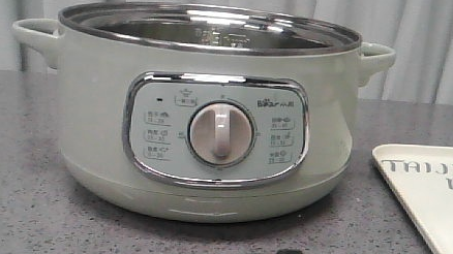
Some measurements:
Q1. gripper aperture needed for the round dial? Tell me briefly.
A1. Something like 3.9cm.

Q2. Where along the depth axis is the pot, counting from the camera? Tell me briefly.
A2. Roughly 30.8cm from the viewpoint.

Q3. How far apart, point to point, are the round dial at column 221, row 128 and the pot at column 205, row 113? Tell me briefly.
A3. Somewhere around 1.4cm.

